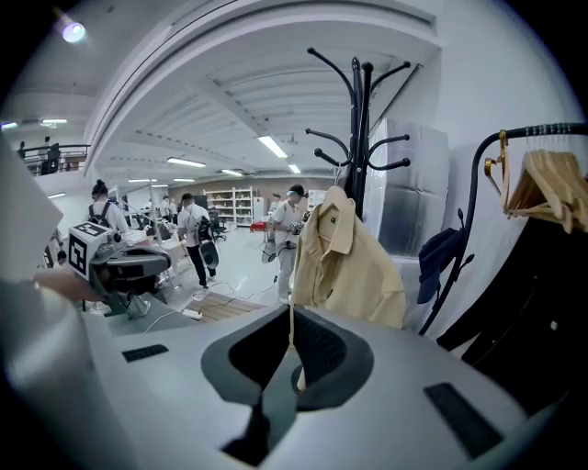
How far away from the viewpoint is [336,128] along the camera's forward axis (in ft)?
6.991

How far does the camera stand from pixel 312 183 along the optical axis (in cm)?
483.2

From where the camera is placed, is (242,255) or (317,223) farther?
(242,255)

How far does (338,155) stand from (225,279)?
4.381 metres

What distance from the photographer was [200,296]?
5.987ft

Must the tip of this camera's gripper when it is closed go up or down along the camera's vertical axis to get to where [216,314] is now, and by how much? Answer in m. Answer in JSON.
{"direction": "down", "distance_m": 0.948}

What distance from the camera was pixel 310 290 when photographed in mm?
531

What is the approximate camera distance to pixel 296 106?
62.12 inches

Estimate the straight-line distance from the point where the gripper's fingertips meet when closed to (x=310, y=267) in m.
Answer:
0.407

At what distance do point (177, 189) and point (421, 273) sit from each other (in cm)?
754.8

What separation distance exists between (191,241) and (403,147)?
9.272 ft

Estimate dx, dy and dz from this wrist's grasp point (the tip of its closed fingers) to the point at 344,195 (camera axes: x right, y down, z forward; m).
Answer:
(0.128, -0.151, 0.215)

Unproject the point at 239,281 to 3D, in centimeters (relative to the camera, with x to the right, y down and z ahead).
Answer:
(-105.4, 87.0, 248.8)

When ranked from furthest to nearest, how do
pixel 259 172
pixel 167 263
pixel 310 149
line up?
1. pixel 259 172
2. pixel 310 149
3. pixel 167 263

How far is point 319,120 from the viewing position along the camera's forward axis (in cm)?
193.1

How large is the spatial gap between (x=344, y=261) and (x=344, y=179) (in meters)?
0.236

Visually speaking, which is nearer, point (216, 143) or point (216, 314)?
point (216, 314)

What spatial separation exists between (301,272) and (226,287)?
88.57 inches

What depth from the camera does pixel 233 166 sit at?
4.093m

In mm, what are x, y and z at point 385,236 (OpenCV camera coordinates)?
(441, 1, 603)

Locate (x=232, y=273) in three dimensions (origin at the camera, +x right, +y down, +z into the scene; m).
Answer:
(-1.315, 0.794, 2.776)

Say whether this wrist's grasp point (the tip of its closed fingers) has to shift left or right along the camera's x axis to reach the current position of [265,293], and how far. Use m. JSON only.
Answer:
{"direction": "left", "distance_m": 0.487}

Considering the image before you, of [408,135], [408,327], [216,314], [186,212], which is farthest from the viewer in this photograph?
[186,212]

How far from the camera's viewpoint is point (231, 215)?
16.430 ft

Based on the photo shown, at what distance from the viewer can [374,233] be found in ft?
2.156

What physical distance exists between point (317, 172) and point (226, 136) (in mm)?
3236

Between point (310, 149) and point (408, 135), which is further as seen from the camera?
point (310, 149)
